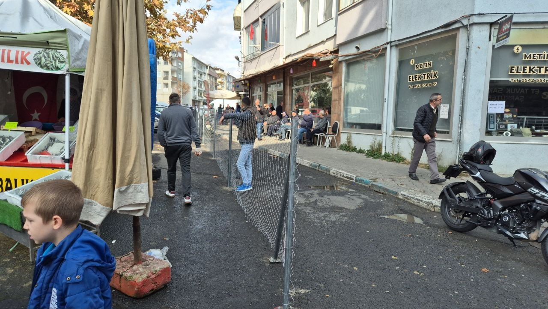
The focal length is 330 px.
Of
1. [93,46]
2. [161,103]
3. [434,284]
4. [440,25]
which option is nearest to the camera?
[93,46]

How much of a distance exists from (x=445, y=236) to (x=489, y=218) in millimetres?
603

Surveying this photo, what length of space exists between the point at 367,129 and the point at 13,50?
10323mm

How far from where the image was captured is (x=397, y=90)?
10688 mm

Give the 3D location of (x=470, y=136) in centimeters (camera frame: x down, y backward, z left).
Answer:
(-44, -822, -487)

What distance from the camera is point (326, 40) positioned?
47.6ft

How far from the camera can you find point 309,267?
3.60m

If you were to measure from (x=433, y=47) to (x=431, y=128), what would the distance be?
3.49 m

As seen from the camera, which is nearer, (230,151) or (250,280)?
(250,280)

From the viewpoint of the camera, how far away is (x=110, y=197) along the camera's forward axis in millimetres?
2633

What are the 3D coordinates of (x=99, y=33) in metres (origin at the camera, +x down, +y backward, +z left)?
(-0.94, -2.57, 1.35)

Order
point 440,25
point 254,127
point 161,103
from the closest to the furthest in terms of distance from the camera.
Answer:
point 254,127, point 440,25, point 161,103

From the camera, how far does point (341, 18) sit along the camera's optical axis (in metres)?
13.0

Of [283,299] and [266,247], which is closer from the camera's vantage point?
[283,299]

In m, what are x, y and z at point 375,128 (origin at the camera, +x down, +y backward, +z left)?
(-0.90, -11.66, -3.55)

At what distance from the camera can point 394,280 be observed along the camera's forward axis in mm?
3334

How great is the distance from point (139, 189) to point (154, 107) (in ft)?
13.1

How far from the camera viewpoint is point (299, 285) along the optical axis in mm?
3227

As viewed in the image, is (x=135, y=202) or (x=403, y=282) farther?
(x=403, y=282)

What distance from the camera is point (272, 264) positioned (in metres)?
3.65

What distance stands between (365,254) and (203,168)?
6376mm

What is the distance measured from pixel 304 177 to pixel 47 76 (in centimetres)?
601

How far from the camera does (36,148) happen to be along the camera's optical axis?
4.72 m
